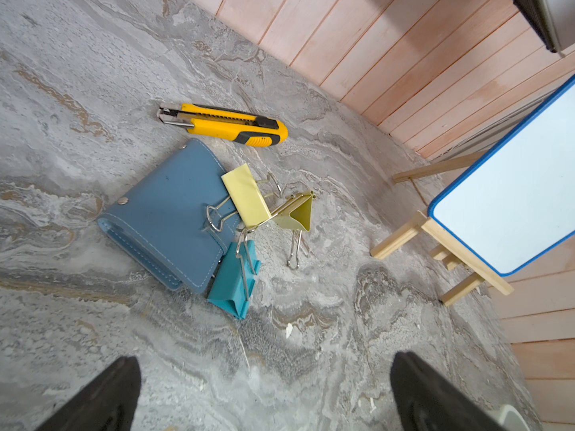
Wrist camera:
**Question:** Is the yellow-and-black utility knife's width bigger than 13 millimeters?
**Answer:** yes

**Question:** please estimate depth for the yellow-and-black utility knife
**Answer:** 271 millimeters

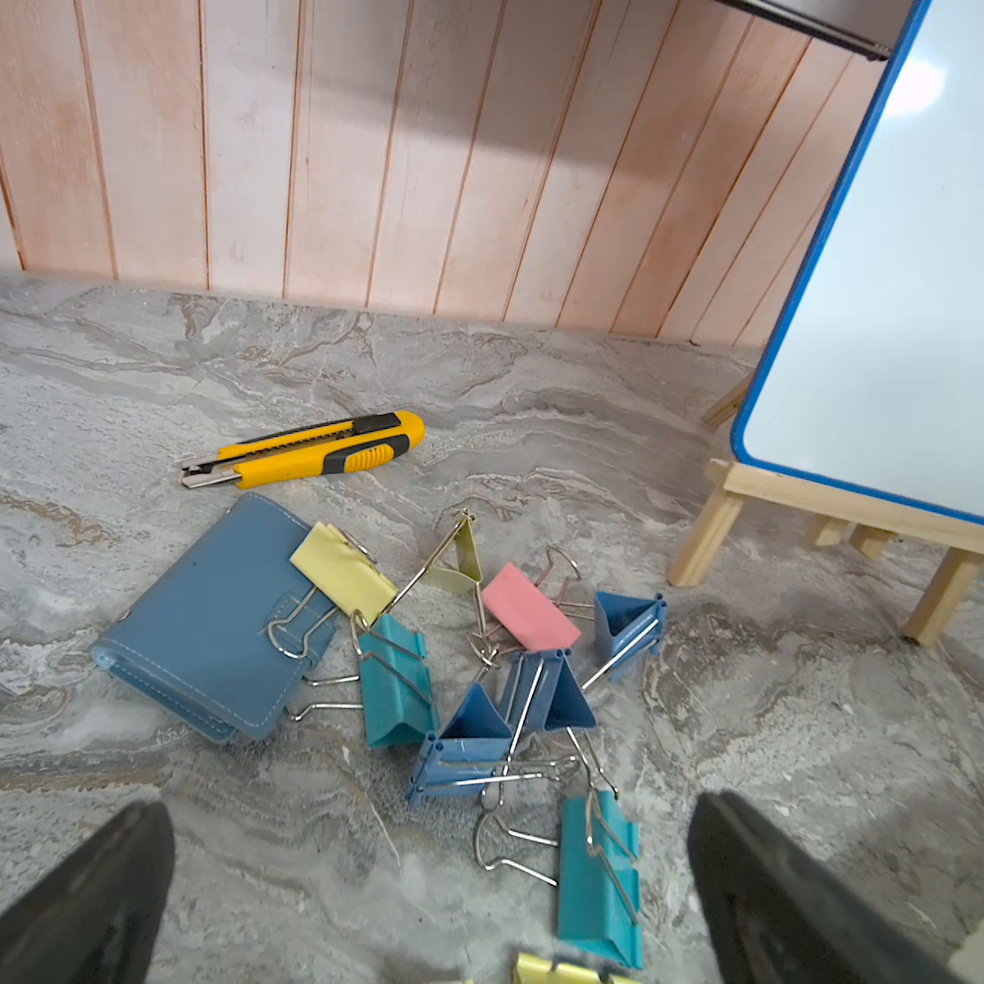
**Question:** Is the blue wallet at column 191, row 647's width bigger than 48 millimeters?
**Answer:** yes

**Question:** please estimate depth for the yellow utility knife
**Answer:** 340 millimeters

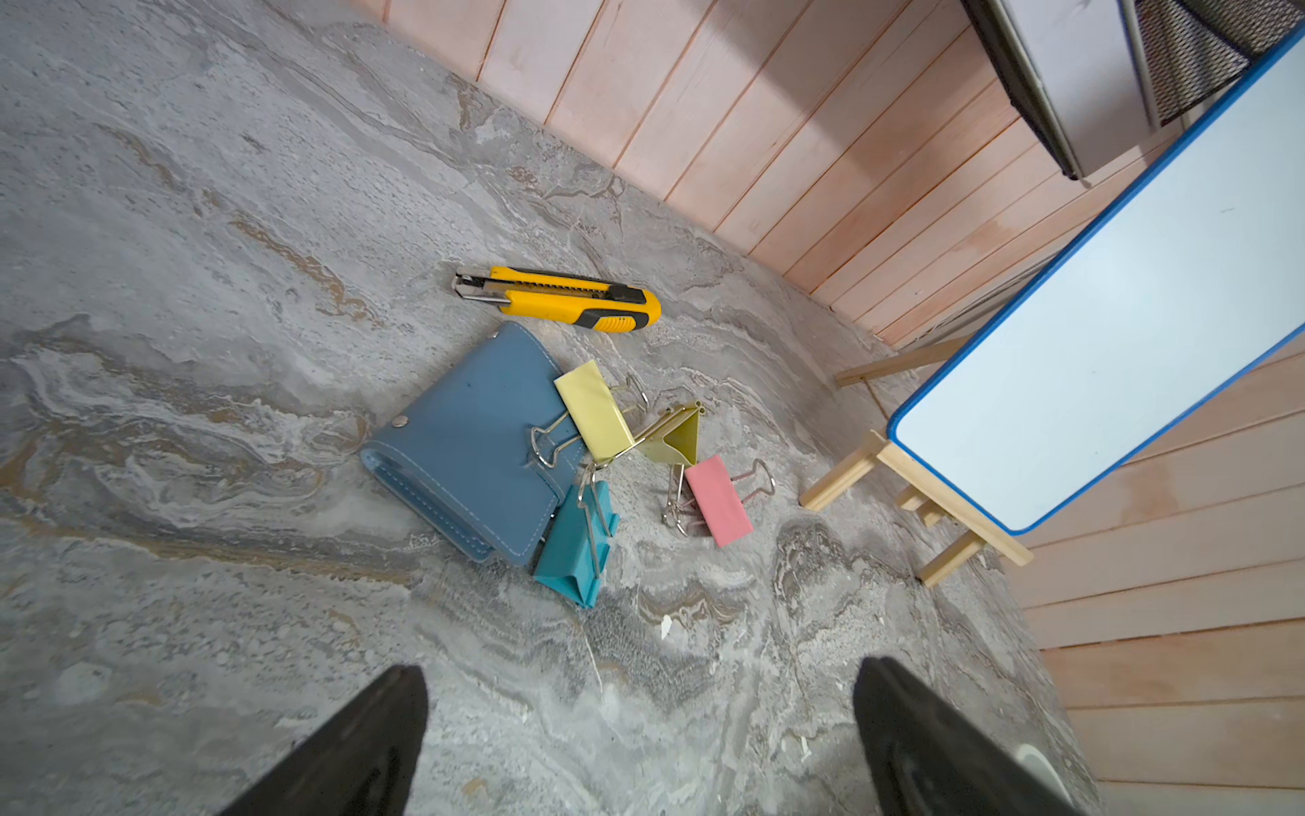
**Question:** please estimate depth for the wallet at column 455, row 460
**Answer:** 193 millimeters

